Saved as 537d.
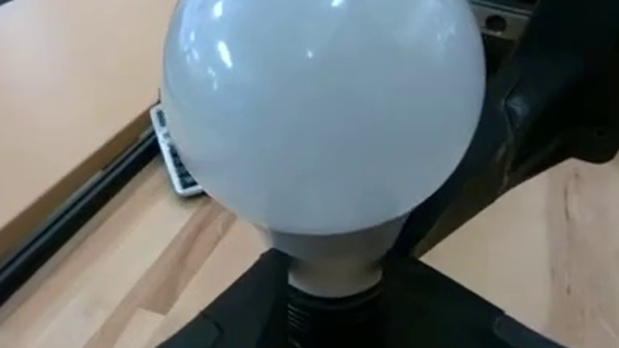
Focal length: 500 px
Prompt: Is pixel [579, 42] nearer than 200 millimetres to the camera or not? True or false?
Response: true

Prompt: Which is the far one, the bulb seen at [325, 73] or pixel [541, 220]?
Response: pixel [541, 220]

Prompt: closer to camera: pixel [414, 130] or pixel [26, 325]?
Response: pixel [414, 130]

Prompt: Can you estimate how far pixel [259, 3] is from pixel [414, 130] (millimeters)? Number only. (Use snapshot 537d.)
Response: 30

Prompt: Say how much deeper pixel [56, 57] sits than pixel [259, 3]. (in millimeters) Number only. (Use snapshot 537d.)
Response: 818

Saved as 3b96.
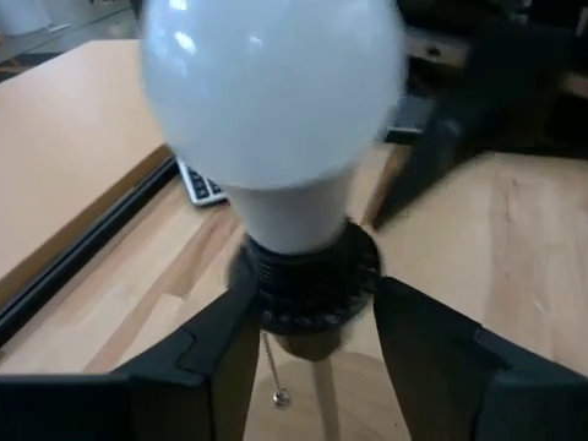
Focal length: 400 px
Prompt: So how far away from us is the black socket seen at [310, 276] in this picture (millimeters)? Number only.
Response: 104

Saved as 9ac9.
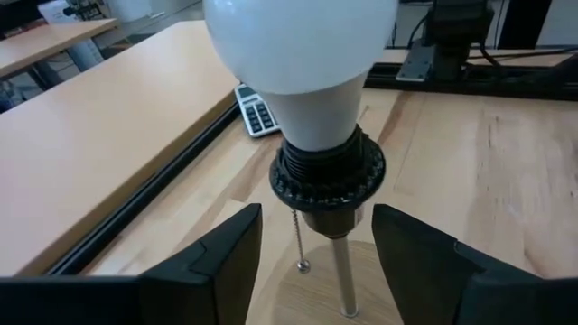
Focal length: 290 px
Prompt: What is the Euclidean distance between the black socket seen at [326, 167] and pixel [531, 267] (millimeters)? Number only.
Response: 289

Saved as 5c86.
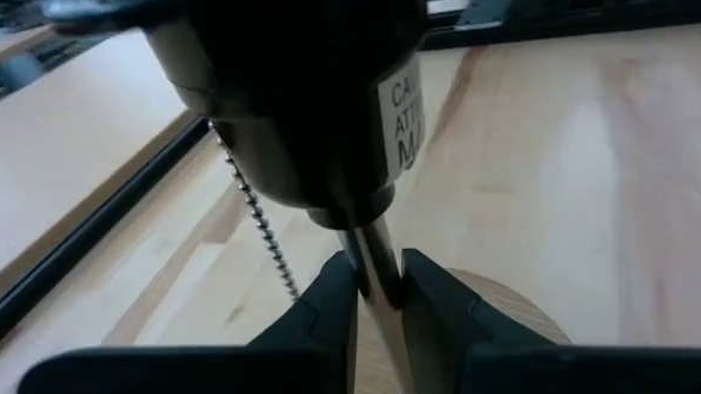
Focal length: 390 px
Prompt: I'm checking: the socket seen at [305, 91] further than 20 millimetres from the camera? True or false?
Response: true

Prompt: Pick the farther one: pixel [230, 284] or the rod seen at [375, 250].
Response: pixel [230, 284]

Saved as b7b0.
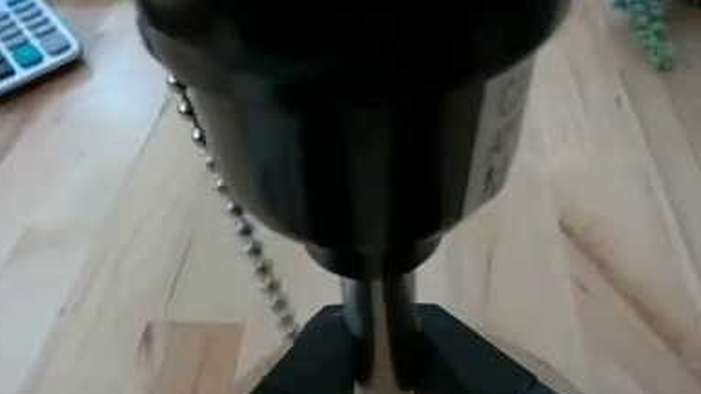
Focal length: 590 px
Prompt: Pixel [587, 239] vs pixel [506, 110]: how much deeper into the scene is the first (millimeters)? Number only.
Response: 207

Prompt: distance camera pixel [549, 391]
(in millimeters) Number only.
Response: 72

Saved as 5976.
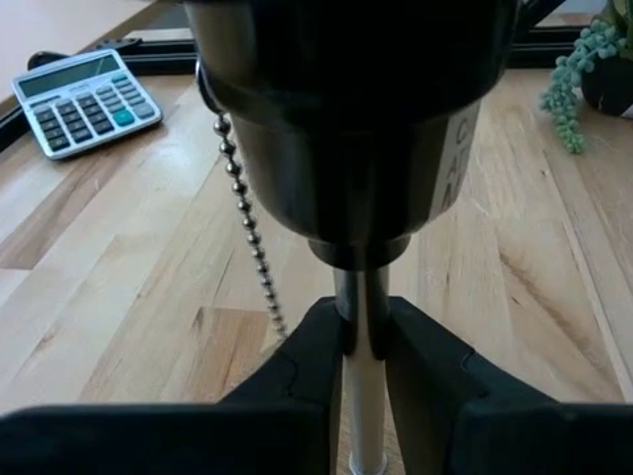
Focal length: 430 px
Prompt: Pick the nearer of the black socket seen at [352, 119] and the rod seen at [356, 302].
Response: black socket

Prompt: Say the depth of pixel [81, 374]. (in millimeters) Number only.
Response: 245

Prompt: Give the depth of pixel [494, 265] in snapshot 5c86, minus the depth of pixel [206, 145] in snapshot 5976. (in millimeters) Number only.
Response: -184

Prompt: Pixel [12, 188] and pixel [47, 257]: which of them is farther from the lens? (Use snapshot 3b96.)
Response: pixel [12, 188]

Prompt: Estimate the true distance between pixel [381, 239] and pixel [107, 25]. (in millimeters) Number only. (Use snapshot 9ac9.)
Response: 1861

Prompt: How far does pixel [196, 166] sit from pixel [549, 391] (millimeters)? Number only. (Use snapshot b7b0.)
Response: 293

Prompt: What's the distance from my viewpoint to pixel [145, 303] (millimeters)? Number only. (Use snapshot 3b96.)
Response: 405

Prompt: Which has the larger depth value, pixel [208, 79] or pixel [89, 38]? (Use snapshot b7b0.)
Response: pixel [89, 38]

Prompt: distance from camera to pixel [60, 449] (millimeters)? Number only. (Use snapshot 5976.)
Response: 34

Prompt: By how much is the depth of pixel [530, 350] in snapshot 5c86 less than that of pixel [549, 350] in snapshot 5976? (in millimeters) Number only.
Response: 181

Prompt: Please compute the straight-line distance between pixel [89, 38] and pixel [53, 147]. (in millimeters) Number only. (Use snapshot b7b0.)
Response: 139

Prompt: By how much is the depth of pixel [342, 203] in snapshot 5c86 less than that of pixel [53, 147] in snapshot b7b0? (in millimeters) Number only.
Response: 300

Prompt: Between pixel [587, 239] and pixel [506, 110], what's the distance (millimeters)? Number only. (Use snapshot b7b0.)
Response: 228

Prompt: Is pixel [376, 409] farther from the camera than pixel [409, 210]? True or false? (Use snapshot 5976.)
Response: true

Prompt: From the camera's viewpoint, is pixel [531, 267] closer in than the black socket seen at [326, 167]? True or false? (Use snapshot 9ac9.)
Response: false

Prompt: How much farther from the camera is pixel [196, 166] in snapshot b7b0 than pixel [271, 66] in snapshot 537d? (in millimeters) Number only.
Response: 266

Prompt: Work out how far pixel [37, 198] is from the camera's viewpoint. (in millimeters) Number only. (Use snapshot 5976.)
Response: 379

